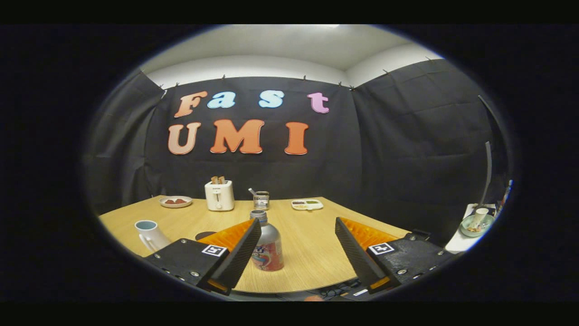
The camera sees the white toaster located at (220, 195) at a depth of 63.4 centimeters.
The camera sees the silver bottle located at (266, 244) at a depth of 22.3 centimeters.
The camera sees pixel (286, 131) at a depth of 91.5 centimeters.
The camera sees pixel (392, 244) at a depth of 6.7 centimeters.
